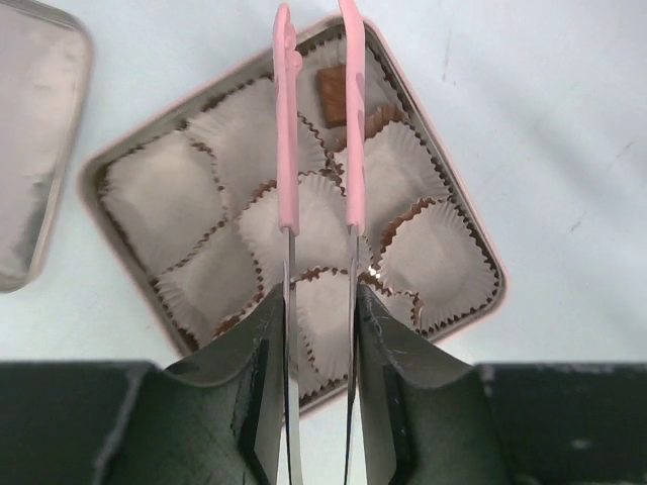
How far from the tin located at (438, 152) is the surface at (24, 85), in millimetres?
262 millimetres

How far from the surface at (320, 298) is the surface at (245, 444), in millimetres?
175 millimetres

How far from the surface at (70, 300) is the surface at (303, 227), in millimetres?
170 millimetres

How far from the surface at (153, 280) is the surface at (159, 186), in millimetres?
62 millimetres

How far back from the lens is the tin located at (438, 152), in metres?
0.219 metres

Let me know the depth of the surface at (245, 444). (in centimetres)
7.0 centimetres

